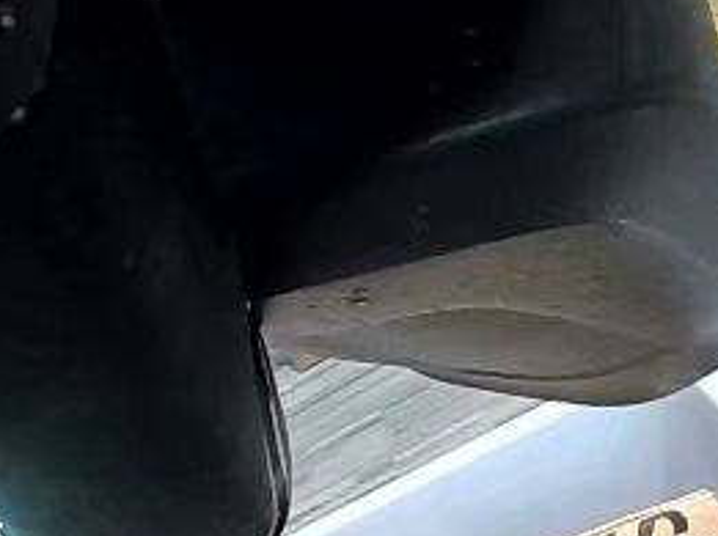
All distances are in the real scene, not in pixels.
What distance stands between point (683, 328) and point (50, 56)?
8.3cm

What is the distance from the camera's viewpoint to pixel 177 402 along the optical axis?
8.5 cm

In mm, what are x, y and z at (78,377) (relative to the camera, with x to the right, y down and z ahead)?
(-27, 11, 79)

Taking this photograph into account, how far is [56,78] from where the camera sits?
6.4 cm

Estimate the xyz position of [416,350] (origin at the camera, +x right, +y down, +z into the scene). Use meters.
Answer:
(0.007, 0.010, 0.108)

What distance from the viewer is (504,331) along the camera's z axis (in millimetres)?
106

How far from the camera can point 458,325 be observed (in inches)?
4.04

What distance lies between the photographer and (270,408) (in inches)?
3.85

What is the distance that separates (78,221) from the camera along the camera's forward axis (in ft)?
0.23

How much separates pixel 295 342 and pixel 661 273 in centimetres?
4.1

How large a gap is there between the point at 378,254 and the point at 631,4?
0.119 feet

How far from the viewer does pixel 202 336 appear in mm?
84

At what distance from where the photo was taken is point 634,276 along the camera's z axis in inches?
3.80

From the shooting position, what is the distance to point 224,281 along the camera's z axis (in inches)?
3.35

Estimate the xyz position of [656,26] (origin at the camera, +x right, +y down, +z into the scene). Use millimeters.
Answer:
(30, -25, 87)

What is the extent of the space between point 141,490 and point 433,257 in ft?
0.13
